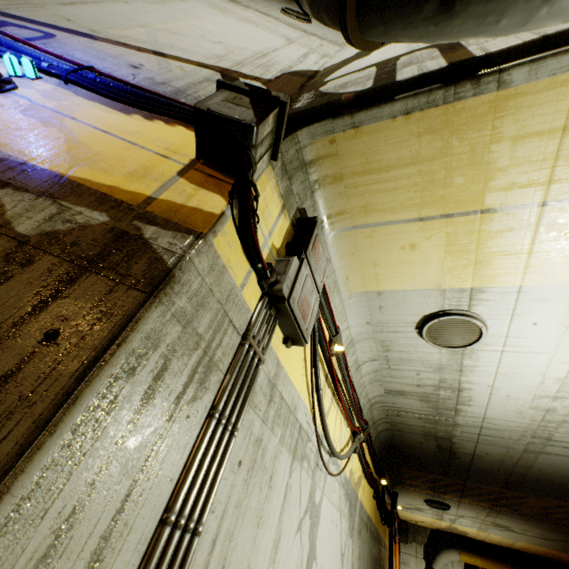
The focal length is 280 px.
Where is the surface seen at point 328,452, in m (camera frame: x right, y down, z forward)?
(0.54, 2.05, 3.47)

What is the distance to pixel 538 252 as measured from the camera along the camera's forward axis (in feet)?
9.66

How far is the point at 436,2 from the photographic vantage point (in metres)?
1.70

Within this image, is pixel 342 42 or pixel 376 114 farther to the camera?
pixel 342 42

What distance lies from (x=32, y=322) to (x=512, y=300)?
4.39 metres

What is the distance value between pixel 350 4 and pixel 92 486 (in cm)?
306

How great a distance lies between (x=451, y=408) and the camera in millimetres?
5520

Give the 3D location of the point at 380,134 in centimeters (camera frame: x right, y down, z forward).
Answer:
(87, -136, 259)

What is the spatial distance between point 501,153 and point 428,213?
0.75 meters

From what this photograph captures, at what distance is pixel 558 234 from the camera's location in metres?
2.77

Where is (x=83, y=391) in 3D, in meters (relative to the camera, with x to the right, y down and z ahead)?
(-0.67, 0.36, 0.95)

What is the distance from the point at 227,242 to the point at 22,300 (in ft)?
3.19

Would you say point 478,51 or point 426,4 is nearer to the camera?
point 426,4

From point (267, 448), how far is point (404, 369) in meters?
3.72

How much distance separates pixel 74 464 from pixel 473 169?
3.33 m

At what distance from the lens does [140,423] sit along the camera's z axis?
1146 millimetres

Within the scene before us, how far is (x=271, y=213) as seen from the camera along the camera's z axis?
2.32 meters

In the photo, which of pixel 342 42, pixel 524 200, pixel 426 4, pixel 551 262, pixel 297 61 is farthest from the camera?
pixel 342 42

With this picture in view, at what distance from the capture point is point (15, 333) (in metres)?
1.01

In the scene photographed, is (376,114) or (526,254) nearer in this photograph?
(376,114)

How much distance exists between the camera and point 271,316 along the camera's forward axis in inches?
85.0

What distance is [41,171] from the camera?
1.54 m

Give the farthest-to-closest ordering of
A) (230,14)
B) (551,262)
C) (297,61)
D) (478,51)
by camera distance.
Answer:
(230,14), (297,61), (551,262), (478,51)
